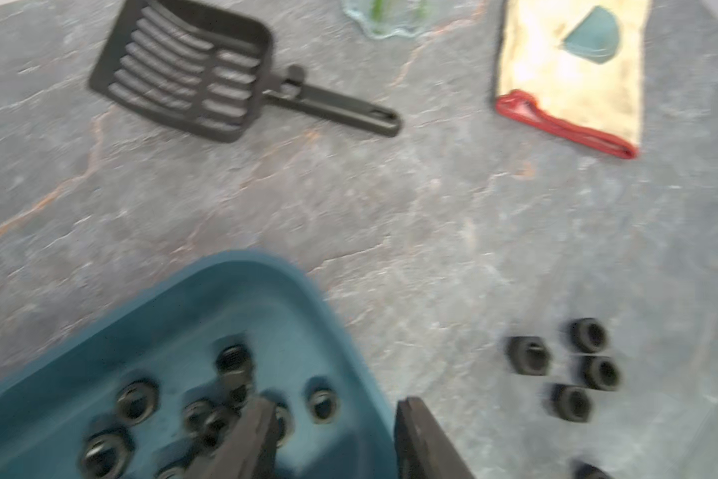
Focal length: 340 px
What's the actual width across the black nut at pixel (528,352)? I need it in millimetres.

Somewhere near 27 mm.

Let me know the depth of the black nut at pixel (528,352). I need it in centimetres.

Roughly 23.1 cm.

